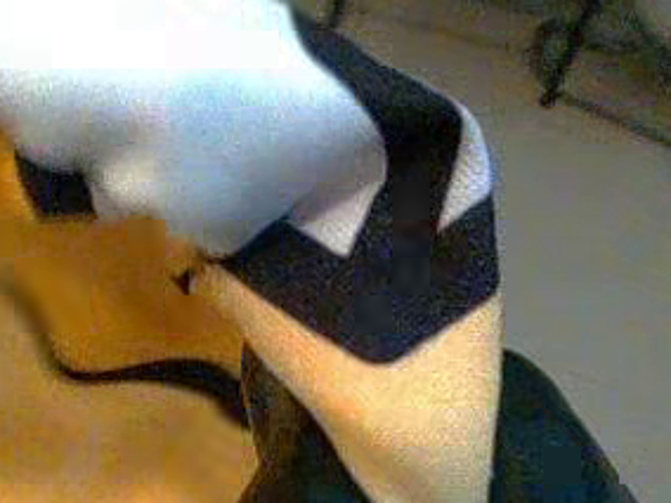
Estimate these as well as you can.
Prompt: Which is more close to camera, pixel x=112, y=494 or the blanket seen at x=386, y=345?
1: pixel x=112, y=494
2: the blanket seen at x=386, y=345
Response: 2: the blanket seen at x=386, y=345

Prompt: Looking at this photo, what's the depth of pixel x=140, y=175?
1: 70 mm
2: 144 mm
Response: 1: 70 mm

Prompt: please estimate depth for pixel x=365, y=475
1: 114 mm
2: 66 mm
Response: 2: 66 mm

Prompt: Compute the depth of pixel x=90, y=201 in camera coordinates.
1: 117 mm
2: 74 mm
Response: 2: 74 mm

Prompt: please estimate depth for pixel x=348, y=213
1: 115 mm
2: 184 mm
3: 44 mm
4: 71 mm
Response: 4: 71 mm

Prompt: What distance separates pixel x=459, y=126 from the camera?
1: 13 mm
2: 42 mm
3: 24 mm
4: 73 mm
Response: 4: 73 mm

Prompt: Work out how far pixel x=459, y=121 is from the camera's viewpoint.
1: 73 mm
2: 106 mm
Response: 1: 73 mm

